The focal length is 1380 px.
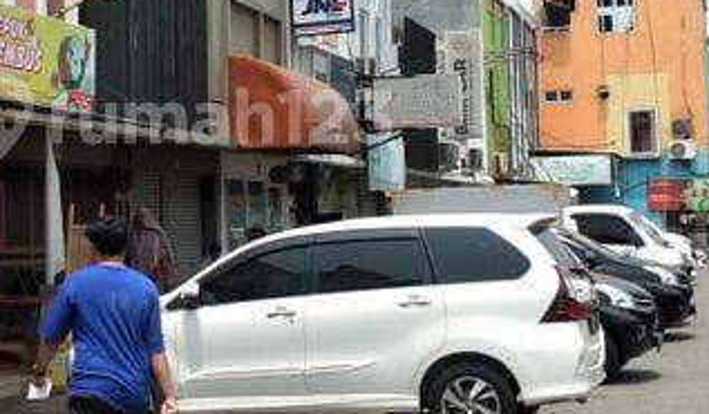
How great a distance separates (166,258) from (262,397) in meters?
3.89

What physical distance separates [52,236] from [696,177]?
47624 millimetres

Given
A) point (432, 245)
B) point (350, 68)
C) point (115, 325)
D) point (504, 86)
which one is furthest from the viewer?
point (504, 86)

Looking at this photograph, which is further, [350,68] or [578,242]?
[350,68]

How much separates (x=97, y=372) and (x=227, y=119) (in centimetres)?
1417

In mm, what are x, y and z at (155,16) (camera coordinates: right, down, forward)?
(-2644, -2536, 18185)

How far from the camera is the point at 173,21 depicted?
18.8 metres

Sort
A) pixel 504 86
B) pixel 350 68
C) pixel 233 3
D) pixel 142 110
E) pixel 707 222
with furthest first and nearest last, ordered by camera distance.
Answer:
1. pixel 707 222
2. pixel 504 86
3. pixel 350 68
4. pixel 233 3
5. pixel 142 110

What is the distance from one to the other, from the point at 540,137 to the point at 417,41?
25.6 meters

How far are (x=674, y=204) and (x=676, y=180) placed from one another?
1.64 meters

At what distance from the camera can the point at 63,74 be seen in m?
14.9

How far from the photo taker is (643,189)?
5859cm

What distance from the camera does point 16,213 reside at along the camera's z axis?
15505mm

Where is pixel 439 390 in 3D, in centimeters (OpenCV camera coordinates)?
(64, 142, 1100)

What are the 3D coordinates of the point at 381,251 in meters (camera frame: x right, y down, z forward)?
(0.21, 0.36, 11.34)

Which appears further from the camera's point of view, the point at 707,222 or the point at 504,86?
the point at 707,222

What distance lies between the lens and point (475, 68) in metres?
44.0

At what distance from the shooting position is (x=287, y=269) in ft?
37.5

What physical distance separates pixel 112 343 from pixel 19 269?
9062mm

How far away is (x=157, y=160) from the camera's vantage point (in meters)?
19.5

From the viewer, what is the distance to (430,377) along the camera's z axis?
11045 millimetres

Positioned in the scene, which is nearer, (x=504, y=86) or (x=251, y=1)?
(x=251, y=1)

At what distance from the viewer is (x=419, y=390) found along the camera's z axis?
1105cm
